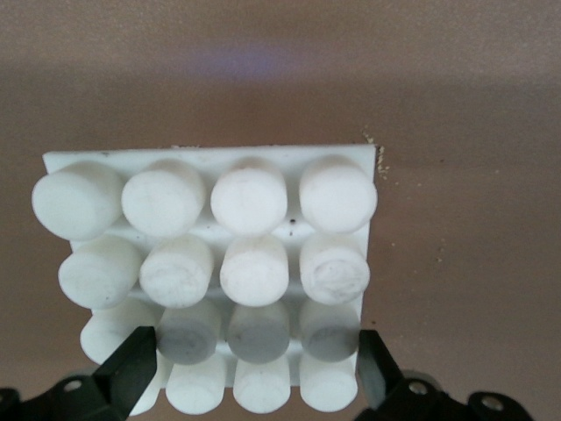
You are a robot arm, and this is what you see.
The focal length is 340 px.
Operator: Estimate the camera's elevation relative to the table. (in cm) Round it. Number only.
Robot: 13
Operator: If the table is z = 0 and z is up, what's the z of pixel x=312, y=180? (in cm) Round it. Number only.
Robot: 2
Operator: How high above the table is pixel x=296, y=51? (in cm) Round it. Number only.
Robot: 0
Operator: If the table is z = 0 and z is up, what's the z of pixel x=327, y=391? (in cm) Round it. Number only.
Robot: 2
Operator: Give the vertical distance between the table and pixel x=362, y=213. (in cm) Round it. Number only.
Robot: 2
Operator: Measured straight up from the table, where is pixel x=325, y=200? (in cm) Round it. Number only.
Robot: 2
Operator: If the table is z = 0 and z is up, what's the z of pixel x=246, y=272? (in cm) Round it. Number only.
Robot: 2
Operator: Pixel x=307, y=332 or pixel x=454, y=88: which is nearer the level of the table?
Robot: pixel x=454, y=88
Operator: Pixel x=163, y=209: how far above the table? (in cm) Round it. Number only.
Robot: 2
